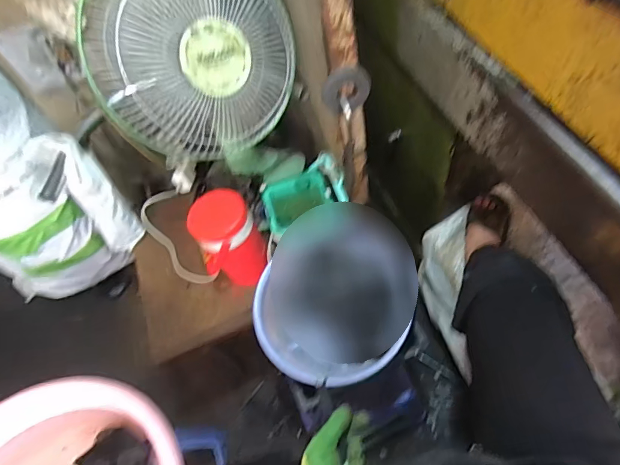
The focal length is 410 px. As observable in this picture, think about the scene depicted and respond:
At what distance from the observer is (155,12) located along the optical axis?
2.107 ft

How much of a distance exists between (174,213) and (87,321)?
66.0cm

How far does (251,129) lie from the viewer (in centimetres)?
78.8

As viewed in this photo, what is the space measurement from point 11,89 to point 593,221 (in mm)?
1192

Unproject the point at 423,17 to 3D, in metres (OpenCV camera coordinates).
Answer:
(0.199, -0.375, 0.694)

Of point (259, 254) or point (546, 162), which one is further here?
point (259, 254)

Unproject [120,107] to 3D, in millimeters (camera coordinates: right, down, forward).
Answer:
(-302, -203, 714)

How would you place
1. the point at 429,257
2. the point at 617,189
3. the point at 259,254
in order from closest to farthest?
the point at 617,189 < the point at 259,254 < the point at 429,257

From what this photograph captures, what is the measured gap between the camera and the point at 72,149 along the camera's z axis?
899 millimetres

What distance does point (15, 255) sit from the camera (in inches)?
46.37

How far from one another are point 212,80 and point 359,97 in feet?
0.86

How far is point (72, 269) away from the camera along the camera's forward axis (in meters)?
1.35

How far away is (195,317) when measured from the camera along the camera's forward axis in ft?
2.87

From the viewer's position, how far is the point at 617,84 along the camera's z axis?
1.263 ft

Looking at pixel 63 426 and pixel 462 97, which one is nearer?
pixel 462 97

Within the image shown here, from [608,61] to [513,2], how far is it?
0.16 m

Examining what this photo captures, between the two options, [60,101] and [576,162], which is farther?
[60,101]

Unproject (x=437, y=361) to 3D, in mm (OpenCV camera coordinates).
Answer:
(367, 369, 1136)

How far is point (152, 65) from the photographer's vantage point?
0.67 meters

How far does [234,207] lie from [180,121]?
16.6 centimetres

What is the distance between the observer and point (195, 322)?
0.87 metres

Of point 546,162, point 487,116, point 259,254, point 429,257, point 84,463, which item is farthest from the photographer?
point 429,257

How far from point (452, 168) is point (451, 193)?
3.86 inches
